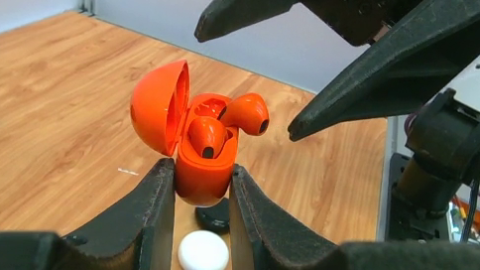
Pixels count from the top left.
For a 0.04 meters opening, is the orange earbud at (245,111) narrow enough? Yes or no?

yes

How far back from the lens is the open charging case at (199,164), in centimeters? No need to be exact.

The depth is 12 centimeters.

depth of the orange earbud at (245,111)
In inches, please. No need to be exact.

Looks like 5 inches.

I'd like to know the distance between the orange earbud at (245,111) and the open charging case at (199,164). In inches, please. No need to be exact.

Straight line: 1 inch.

